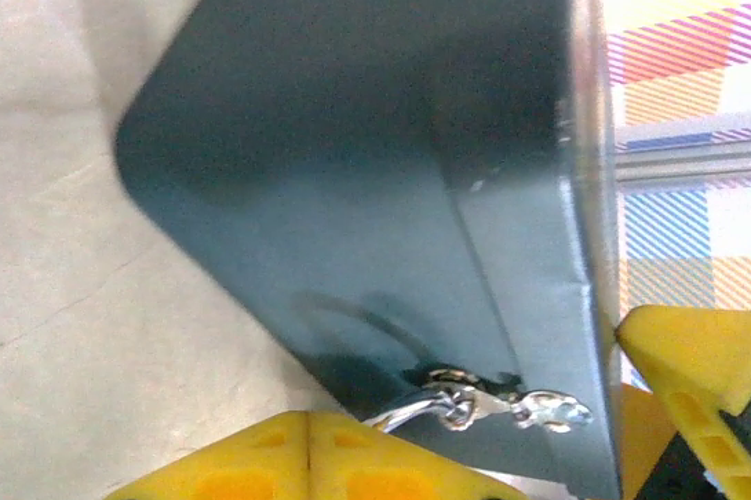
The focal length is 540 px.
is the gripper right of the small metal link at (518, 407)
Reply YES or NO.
NO
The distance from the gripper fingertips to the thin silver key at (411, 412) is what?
3.6 cm
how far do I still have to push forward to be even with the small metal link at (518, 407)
2.0 cm
